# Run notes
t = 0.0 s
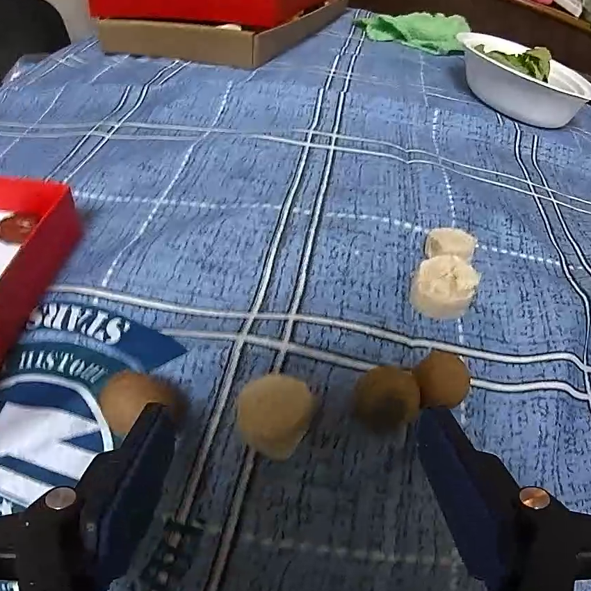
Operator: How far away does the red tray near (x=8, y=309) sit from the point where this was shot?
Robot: 146 millimeters
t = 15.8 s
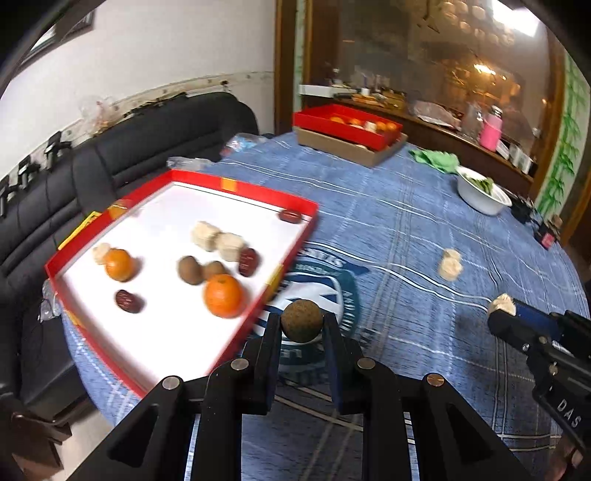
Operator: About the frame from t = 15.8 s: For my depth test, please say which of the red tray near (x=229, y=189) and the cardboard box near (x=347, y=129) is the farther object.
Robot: the cardboard box
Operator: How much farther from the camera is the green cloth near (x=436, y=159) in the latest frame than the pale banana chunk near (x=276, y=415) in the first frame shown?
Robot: 355 millimeters
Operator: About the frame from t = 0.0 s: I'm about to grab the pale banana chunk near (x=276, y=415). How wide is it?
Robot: 25 millimeters
